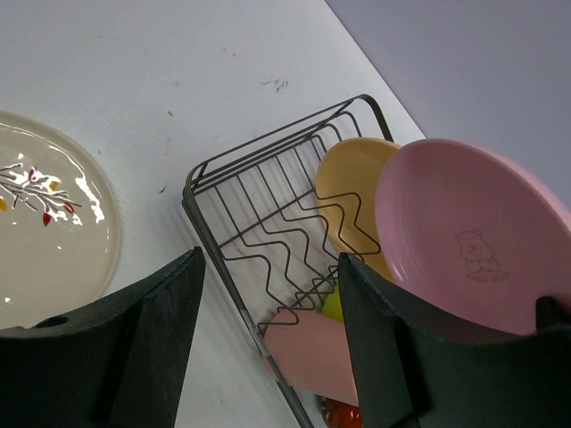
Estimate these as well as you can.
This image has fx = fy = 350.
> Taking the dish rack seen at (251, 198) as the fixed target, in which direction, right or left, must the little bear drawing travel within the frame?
left
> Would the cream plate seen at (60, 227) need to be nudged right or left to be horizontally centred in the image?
right
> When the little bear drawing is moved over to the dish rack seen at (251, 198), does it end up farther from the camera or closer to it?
farther
